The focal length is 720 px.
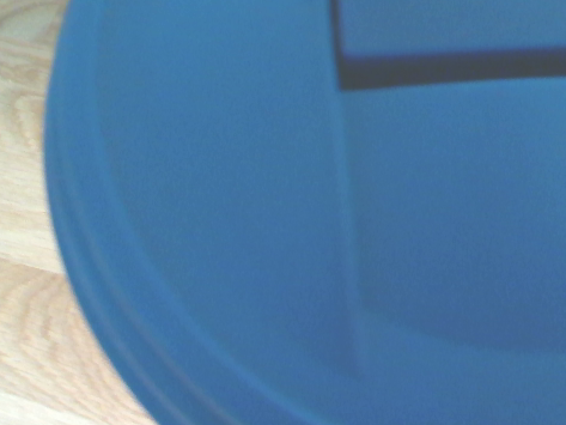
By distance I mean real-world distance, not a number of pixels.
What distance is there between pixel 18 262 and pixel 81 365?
0.05m

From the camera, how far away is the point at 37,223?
319 mm

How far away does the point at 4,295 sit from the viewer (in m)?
0.31

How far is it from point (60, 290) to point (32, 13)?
0.452ft

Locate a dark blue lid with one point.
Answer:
[391,210]

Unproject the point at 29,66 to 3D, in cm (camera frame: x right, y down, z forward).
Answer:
(-11.9, -6.9, 34.3)

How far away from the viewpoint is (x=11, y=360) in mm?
301

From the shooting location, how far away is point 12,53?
0.34 meters

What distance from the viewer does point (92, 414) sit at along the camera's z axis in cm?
29.4

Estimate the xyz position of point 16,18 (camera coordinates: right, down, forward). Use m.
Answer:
(-0.128, -0.093, 0.351)

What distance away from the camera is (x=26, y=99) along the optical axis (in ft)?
1.11

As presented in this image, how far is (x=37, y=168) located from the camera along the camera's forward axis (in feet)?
1.07

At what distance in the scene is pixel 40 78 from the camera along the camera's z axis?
1.118 feet
